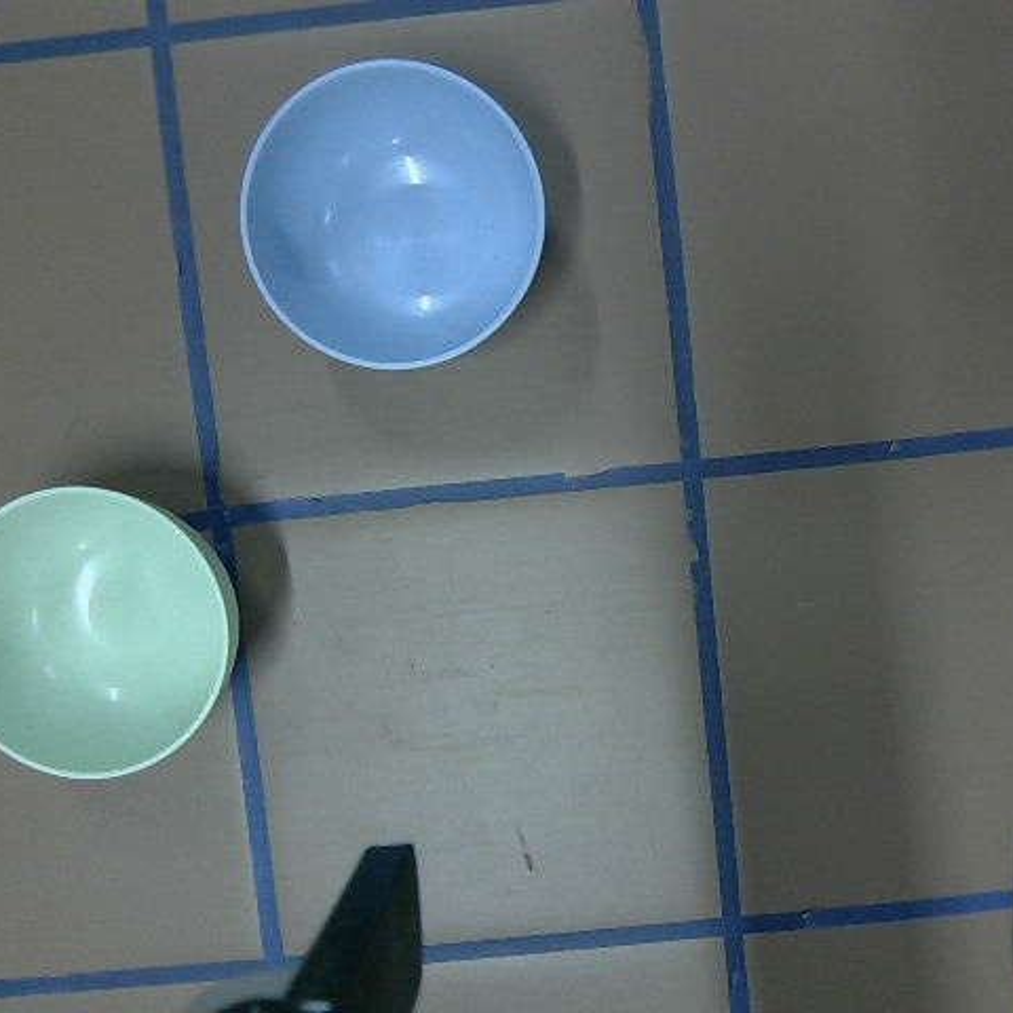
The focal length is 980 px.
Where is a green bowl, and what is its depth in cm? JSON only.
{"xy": [93, 634], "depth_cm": 49.5}
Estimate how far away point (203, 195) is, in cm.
48.9
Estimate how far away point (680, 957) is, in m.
0.51
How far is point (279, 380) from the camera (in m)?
0.49
